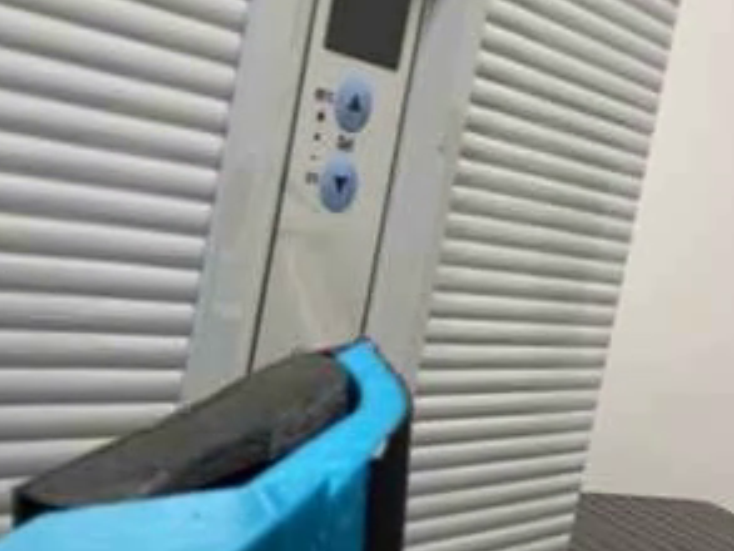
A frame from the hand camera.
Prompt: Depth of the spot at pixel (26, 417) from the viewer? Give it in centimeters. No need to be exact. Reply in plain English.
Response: The spot at pixel (26, 417) sits 21 cm from the camera.

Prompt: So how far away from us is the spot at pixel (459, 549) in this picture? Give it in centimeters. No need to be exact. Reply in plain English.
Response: In camera coordinates, the spot at pixel (459, 549) has a depth of 34 cm.

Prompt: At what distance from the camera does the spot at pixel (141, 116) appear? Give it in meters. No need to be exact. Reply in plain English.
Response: The z-distance from the camera to the spot at pixel (141, 116) is 0.22 m.

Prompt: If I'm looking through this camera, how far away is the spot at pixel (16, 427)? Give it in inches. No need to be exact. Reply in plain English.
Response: The distance between the lens and the spot at pixel (16, 427) is 8 in.

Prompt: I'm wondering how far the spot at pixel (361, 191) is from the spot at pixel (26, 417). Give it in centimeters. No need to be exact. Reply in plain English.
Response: The Euclidean distance from the spot at pixel (26, 417) to the spot at pixel (361, 191) measures 10 cm.

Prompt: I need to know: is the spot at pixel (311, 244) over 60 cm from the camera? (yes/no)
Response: no

